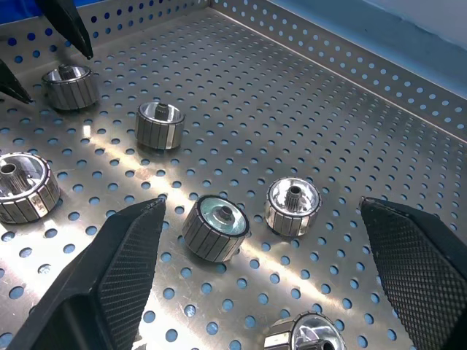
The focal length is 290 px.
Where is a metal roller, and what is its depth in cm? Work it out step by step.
Pixel: (30, 191)
Edges: (29, 154), (29, 221)
Size in pixels = 221 − 154 = 67 px
Physical size ≈ 4.2 cm
Distance = focal length × physical size / size in pixels = 290 × 4.2 / 67 = 18.2 cm
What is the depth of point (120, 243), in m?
0.07
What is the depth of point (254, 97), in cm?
33.6
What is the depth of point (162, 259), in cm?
18.9
